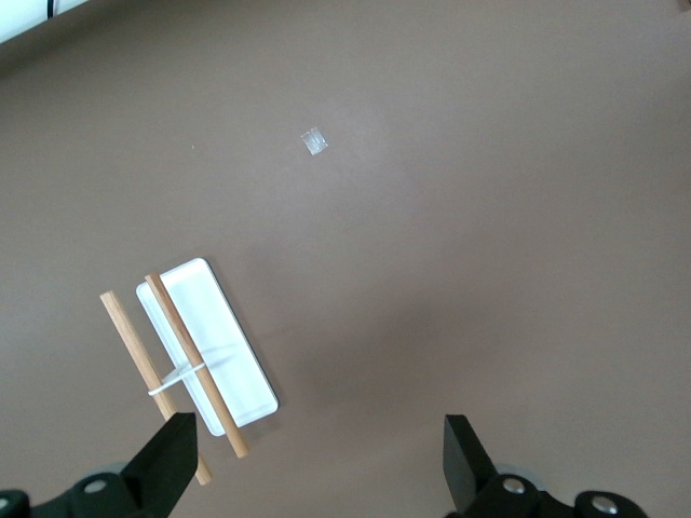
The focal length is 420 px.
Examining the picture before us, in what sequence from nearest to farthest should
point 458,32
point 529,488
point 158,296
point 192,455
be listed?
point 529,488 → point 192,455 → point 158,296 → point 458,32

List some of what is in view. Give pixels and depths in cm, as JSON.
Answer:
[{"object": "white tray", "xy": [212, 341], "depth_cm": 57.9}]

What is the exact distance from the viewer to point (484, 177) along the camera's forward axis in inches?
21.90

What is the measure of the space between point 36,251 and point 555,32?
75.3cm

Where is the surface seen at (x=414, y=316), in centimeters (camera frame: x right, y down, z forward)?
(8.9, 7.4, 57.9)

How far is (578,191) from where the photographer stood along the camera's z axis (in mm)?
558

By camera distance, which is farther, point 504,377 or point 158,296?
point 504,377

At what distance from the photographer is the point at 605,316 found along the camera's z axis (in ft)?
1.89

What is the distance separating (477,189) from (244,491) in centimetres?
54.5

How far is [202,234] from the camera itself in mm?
568

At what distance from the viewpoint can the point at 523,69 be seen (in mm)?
540

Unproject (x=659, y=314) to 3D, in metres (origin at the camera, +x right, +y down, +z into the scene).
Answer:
(0.430, 0.071, 0.576)

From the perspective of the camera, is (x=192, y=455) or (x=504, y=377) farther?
(x=504, y=377)

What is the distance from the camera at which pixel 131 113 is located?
1.803ft

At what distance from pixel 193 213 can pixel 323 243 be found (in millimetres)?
180

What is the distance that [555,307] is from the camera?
57.6 cm

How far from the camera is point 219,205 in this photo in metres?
0.56

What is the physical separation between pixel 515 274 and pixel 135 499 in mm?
544
